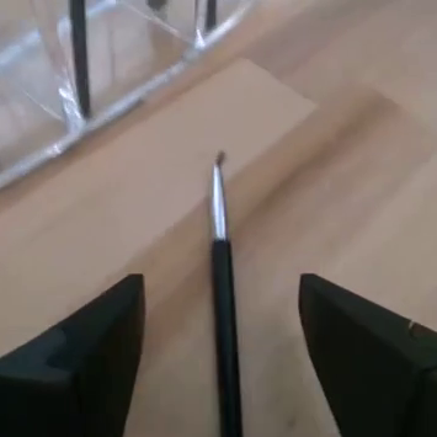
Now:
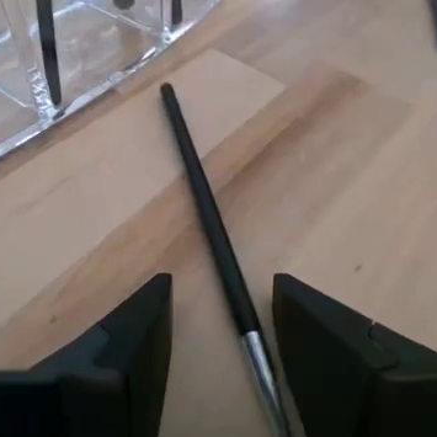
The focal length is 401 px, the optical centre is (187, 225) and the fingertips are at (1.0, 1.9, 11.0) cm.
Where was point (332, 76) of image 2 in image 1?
[367, 98]
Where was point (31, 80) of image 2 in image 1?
[60, 87]
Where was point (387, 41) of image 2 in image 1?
[427, 59]
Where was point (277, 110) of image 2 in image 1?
[307, 131]
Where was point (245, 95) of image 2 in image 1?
[275, 112]
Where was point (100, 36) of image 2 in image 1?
[131, 39]
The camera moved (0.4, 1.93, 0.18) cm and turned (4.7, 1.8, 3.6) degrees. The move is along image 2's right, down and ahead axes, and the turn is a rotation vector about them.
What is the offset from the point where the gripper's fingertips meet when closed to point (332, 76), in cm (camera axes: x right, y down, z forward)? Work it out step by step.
Match in image 1: (367, 98)
Lens distortion: small
With the camera's turn undone = (367, 98) rotated by (-4.7, -1.8, -3.6) degrees = (341, 125)
Parallax in y = 125 - 76 = 49 px
Pixels from centre = 125 - 225 = -100 px
Depth = (focal length * move down - pixels from centre * move ahead) / parallax = (401 * 1.93 - (-100) * 0.18) / 49 = (773.93 - (-18)) / 49 = 791.93 / 49 = 16.2 cm
Right of the camera = (x - centre x) * depth / focal length = (332 - 187) * 16.2 / 401 = 5.9 cm
Down from the camera = (y - centre y) * depth / focal length = (76 - 225) * 16.2 / 401 = -6.0 cm
From the fingertips = (right, down, depth) - fingertips = (5.9, -6.0, 16.2) - (1.0, 1.9, 11.0) = (4.9, -7.9, 5.2) cm
Between the fingers? no
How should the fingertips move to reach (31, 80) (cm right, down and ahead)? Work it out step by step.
Match in image 1: (60, 87)
Lens distortion: small
With the camera's turn undone = (60, 87) rotated by (-4.7, -1.8, -3.6) degrees = (42, 130)
Parallax in y = 130 - 80 = 50 px
Pixels from centre = 130 - 225 = -95 px
Depth = (focal length * move down - pixels from centre * move ahead) / parallax = (401 * 1.93 - (-95) * 0.18) / 50 = (773.93 - (-17.1)) / 50 = 791.03 / 50 = 15.8 cm
Right of the camera = (x - centre x) * depth / focal length = (31 - 187) * 15.8 / 401 = -6.1 cm
Down from the camera = (y - centre y) * depth / focal length = (80 - 225) * 15.8 / 401 = -5.7 cm
From the fingertips = (right, down, depth) - fingertips = (-6.1, -5.7, 15.8) - (1.0, 1.9, 11.0) = (-7.1, -7.6, 4.8) cm
Between the fingers? no
